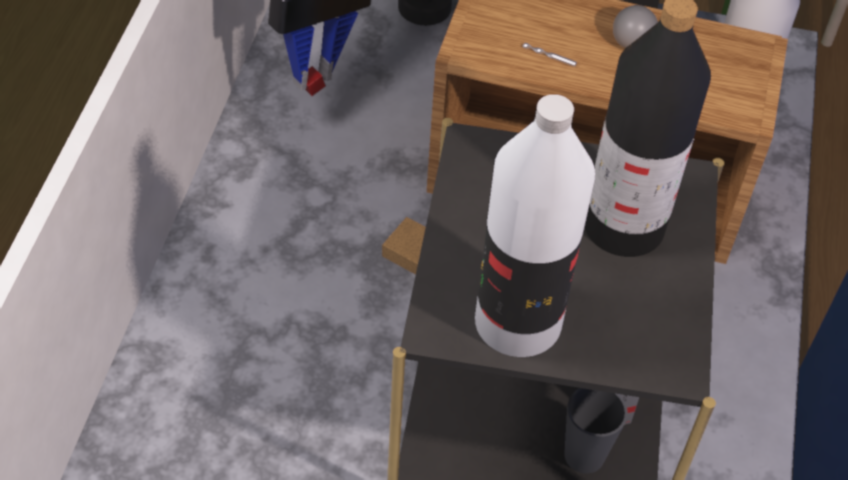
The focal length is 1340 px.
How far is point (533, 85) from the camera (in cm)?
165.1
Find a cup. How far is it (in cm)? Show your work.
Location: (595, 420)
Edge pixels: (566, 427), (617, 436)
Apparent size = sqrt((617 - 566)**2 + (436 - 427)**2) = 52 px
Actual size ~ 5.7 cm
Depth = focal length * actual size / apparent size = 1340 * 5.7 / 52 = 146.9 cm
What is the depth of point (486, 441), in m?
1.613
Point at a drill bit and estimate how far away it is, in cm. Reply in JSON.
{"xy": [551, 55], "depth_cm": 167.4}
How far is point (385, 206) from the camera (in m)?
1.846
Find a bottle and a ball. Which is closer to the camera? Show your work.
Bottle: at (533, 232), depth ~ 117.3 cm
Ball: at (632, 24), depth ~ 164.9 cm
Depths: 117.3 < 164.9
Closer to the camera: bottle
